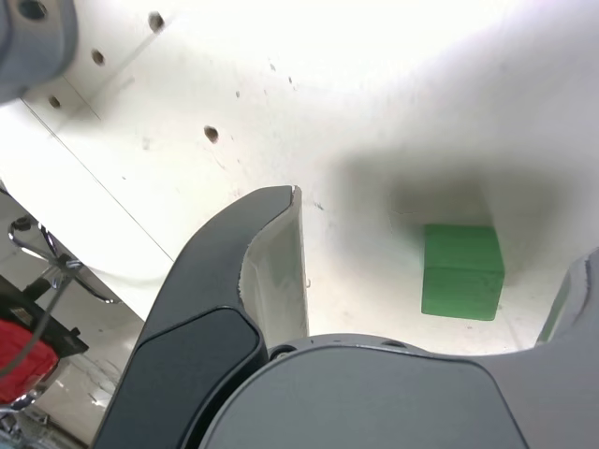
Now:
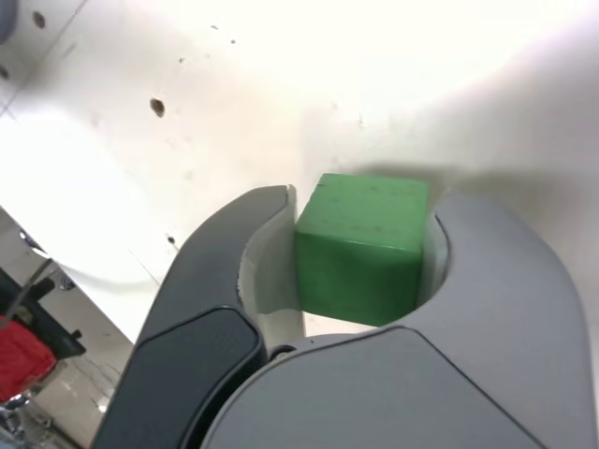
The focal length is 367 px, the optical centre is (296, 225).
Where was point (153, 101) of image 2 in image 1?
[206, 128]
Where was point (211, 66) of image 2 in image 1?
[268, 100]
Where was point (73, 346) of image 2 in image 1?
[75, 344]
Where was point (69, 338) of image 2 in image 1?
[70, 336]
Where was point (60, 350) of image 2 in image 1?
[62, 348]
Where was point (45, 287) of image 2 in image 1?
[41, 287]
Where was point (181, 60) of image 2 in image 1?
[238, 94]
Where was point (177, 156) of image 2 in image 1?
[227, 176]
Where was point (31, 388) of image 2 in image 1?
[35, 388]
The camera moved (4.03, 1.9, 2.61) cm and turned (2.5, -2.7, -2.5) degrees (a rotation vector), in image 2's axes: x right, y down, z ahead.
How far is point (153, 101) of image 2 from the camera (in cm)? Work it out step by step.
In image 1: (206, 128)
Lens distortion: small
With the camera's turn undone = (206, 128) rotated by (-2.5, 2.7, 2.5) degrees = (229, 142)
Parallax in x = 229 - 153 = 76 px
Pixels from centre = 229 - 296 = -67 px
Depth = (focal length · move right - pixels from centre · move ahead) / parallax = (367 · 4.03 - (-67) · 2.61) / 76 = (1479.01 - (-174.87)) / 76 = 1653.88 / 76 = 21.8 cm
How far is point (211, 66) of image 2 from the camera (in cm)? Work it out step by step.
In image 1: (268, 100)
Lens distortion: small
With the camera's turn undone = (268, 100) rotated by (-2.5, 2.7, 2.5) degrees = (291, 117)
Parallax in x = 291 - 211 = 80 px
Pixels from centre = 291 - 296 = -5 px
Depth = (focal length · move right - pixels from centre · move ahead) / parallax = (367 · 4.03 - (-5) · 2.61) / 80 = (1479.01 - (-13.05)) / 80 = 1492.06 / 80 = 18.7 cm
